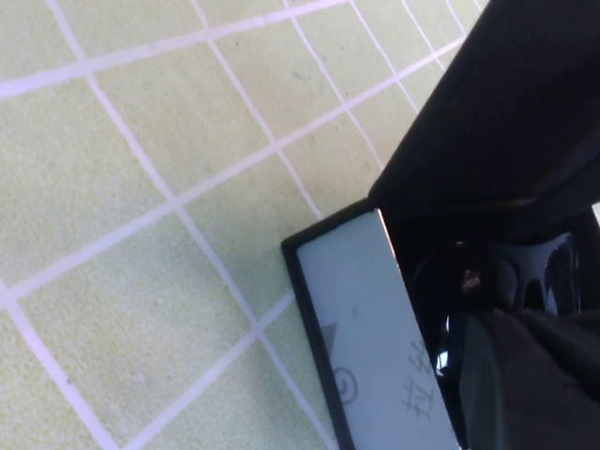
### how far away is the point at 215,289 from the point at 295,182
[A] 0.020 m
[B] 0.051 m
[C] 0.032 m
B

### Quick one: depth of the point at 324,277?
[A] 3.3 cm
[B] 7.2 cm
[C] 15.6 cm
C

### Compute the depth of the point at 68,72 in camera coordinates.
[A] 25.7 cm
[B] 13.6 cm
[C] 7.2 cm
B

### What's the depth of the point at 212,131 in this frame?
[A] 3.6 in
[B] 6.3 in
B

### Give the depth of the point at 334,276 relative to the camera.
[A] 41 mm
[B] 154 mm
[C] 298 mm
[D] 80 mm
B

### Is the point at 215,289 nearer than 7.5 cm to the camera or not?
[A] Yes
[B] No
B

